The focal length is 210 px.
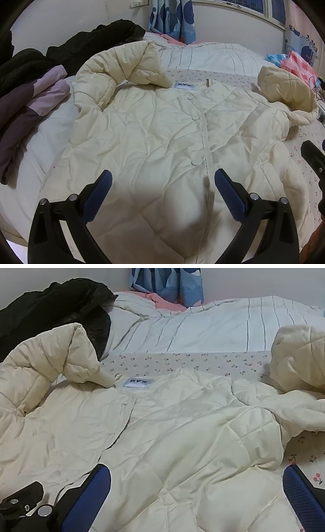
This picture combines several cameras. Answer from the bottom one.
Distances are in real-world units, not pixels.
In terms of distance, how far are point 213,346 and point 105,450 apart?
431mm

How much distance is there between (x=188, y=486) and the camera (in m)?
0.231

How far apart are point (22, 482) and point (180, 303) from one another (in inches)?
37.26

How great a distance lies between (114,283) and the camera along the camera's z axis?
1.055 metres

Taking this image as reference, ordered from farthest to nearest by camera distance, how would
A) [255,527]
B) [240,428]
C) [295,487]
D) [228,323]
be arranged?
1. [228,323]
2. [240,428]
3. [255,527]
4. [295,487]

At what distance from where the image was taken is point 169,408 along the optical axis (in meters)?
0.381

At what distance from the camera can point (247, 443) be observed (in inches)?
9.45

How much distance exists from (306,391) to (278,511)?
0.227 m

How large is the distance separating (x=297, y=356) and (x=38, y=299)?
2.461 feet

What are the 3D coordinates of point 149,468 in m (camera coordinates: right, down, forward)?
(-0.016, 0.076, 0.231)

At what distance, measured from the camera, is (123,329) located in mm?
773

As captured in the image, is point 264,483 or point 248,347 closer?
point 264,483

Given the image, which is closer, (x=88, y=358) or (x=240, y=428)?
(x=240, y=428)

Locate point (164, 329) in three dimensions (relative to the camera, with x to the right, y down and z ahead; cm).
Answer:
(0.2, -24.5, 71.5)

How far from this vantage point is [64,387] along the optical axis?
0.528 m

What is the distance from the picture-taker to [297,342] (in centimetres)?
30.3

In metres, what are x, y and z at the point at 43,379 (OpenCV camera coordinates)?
(-0.302, -0.053, 0.478)

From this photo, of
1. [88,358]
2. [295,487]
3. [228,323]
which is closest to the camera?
[295,487]

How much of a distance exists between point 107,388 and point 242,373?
320mm

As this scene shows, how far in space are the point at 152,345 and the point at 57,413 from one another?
36.9cm

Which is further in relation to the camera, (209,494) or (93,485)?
(209,494)

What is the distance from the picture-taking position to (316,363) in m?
0.274

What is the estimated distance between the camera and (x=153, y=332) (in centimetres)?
72.1
